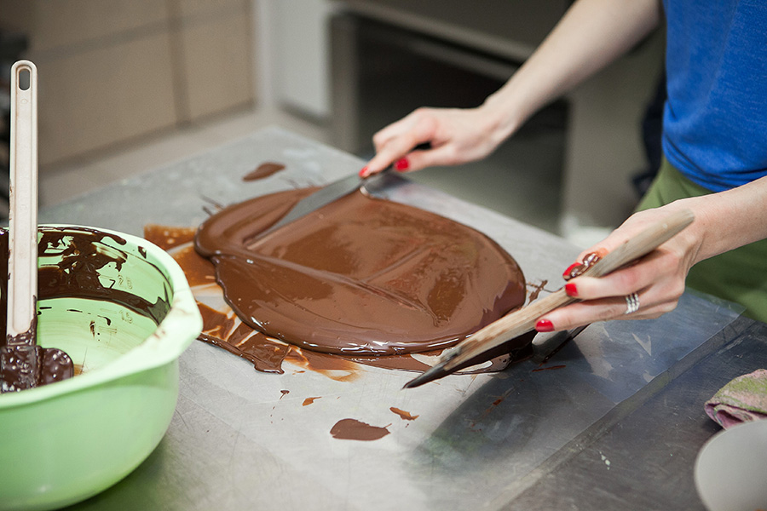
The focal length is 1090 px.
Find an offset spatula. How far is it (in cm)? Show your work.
Position in the image: (548, 304)
Edge pixels: (405, 386), (691, 212)
Size in pixels = sqrt((691 - 405)^2 + (386 - 212)^2) = 335 px
Physical size ≈ 26.0 cm
Distance = focal length * physical size / size in pixels = 1090 * 26.0 / 335 = 84.6 cm
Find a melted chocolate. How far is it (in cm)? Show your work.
Position in the image: (359, 275)
Edge pixels: (198, 249), (522, 293)
Size in pixels = sqrt((522 - 198)^2 + (293 - 249)^2) = 327 px
Physical size ≈ 31.3 cm
Distance = focal length * physical size / size in pixels = 1090 * 31.3 / 327 = 104.3 cm
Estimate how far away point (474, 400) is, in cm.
90.6
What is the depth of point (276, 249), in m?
1.084
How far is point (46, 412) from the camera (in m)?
0.729
